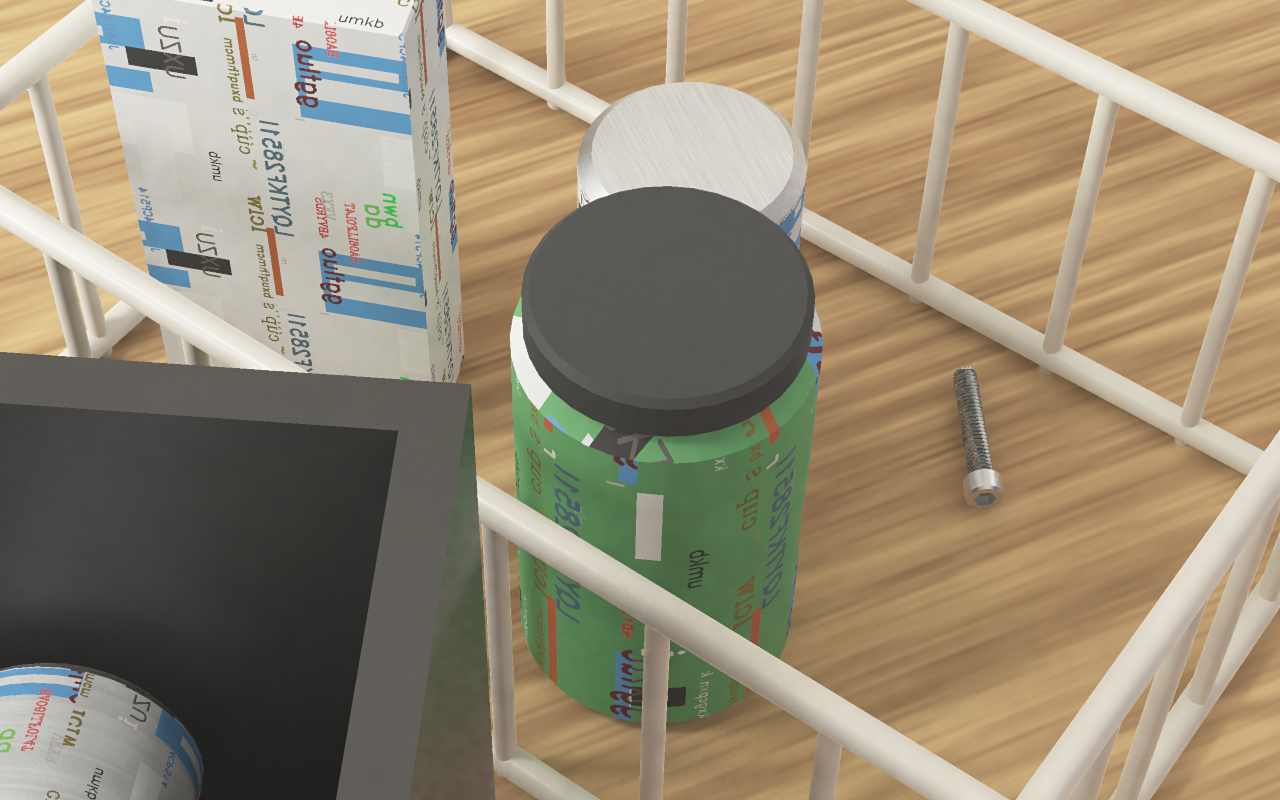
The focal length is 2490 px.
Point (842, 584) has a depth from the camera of 770 mm.
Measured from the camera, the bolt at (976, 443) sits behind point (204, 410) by 263 mm.
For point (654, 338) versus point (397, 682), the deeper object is point (654, 338).
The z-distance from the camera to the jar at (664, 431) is 625 mm.
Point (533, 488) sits 672 mm from the camera.
